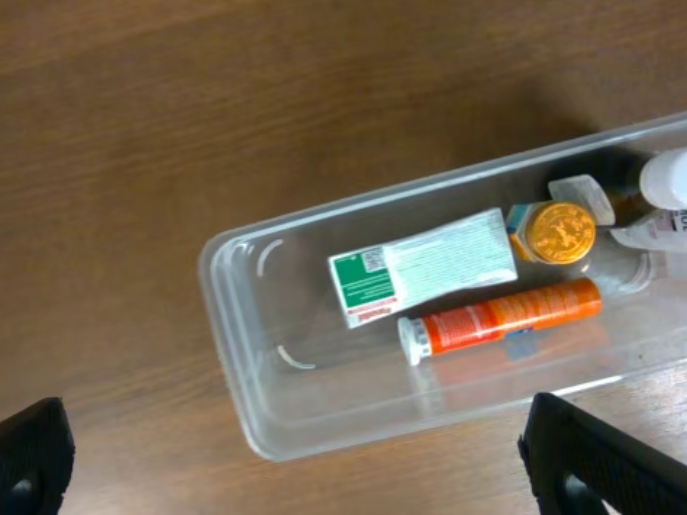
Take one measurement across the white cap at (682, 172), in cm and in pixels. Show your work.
Physical size ~ 3.0 cm
Endpoints: (680, 148), (686, 208)
Apparent size = sqrt((686 - 680)**2 + (208 - 148)**2) = 60 px
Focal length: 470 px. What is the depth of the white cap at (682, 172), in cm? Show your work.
Depth = focal length * physical size / apparent size = 470 * 3.0 / 60 = 23.5 cm
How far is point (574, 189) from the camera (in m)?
0.297
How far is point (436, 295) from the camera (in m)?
0.317
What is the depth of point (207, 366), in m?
0.360
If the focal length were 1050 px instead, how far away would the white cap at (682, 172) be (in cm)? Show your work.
Depth = focal length * physical size / apparent size = 1050 * 3.0 / 60 = 52.5 cm
